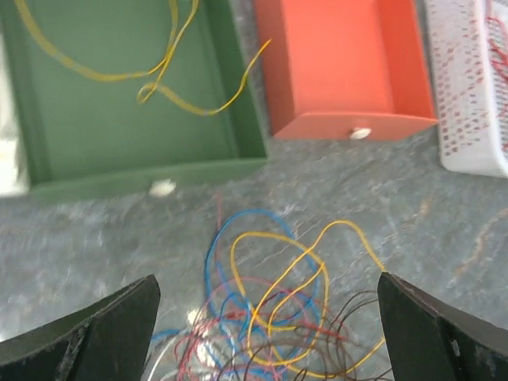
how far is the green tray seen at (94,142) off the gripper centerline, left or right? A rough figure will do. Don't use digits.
One hundred fifty-one millimetres to the left
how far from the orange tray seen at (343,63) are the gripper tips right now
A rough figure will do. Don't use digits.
Three hundred ninety-six millimetres
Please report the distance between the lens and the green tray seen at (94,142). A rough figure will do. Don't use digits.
Three hundred twenty-nine millimetres
